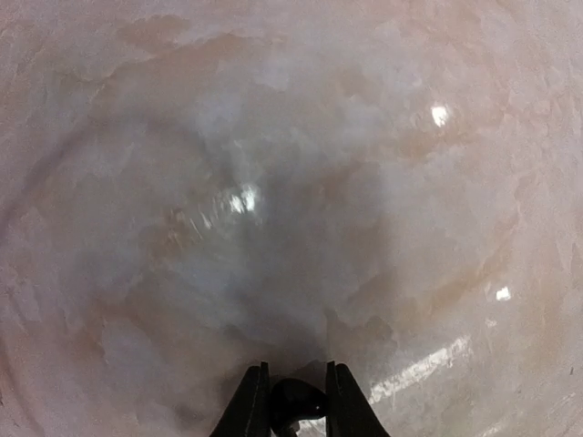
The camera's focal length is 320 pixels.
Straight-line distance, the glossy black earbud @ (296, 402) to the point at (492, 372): 3.1 in.
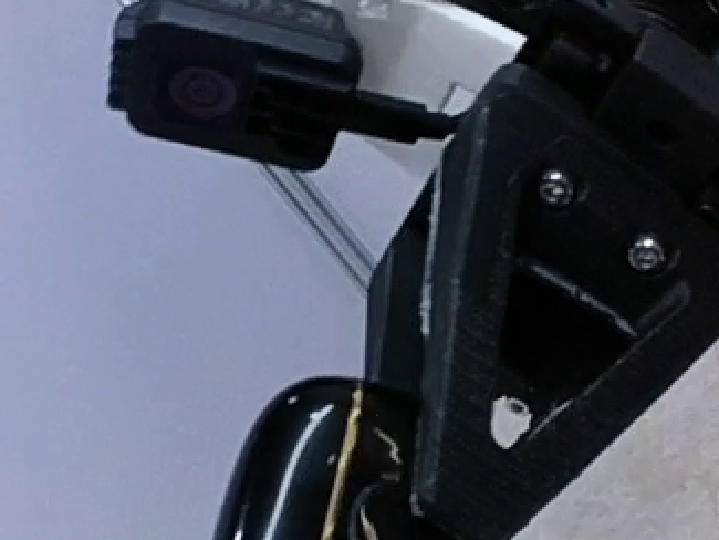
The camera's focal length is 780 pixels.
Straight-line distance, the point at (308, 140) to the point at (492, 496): 3.6 in.
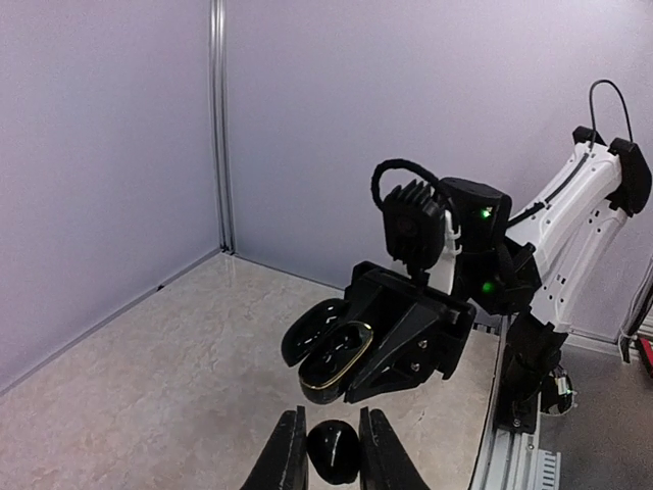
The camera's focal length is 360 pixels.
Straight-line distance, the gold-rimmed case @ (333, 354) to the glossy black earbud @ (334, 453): 4.3 in.
